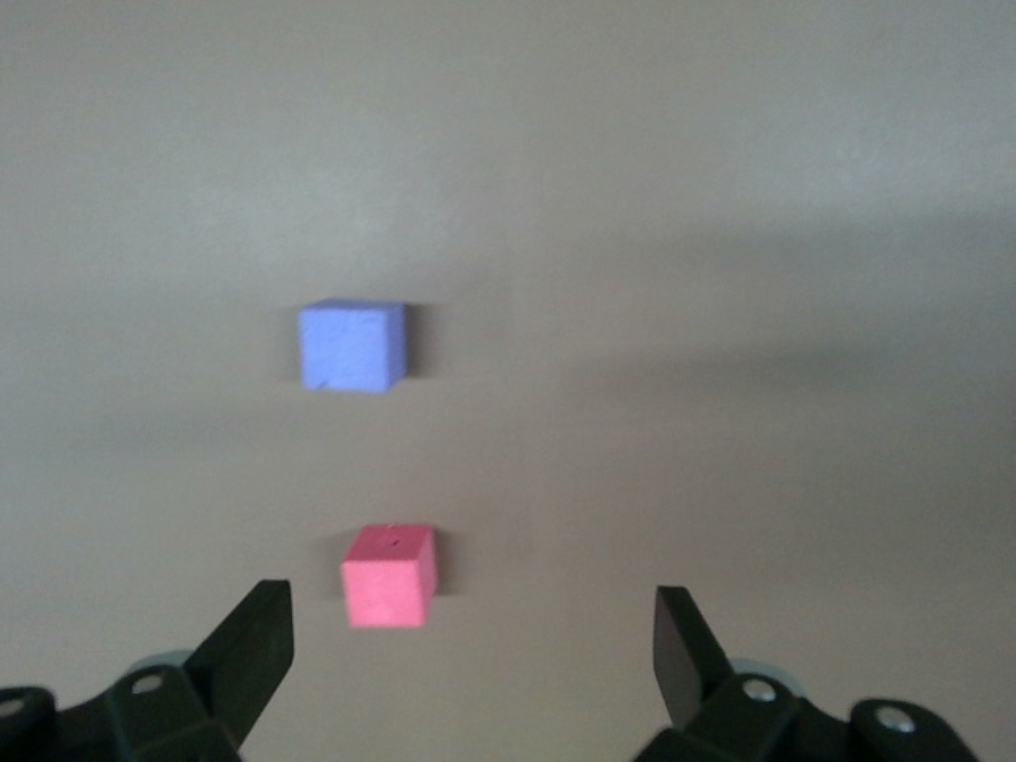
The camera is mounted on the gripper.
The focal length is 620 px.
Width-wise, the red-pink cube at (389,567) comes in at 0.078 metres.
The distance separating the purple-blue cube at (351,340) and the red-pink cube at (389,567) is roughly 0.180 metres.
